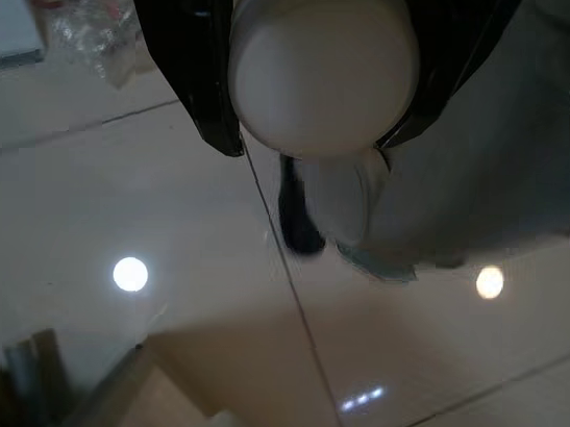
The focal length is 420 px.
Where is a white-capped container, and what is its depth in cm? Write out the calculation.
Position in the image: (323, 63)
Edge pixels: (230, 53), (418, 53)
Apparent size = 418 − 230 = 188 px
Real size ≈ 3.3 cm
Depth = focal length × real size ÷ apparent size = 420 × 3.3 ÷ 188 = 7.4 cm
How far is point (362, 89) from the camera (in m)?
0.076
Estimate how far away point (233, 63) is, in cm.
7.4
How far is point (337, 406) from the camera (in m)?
0.613
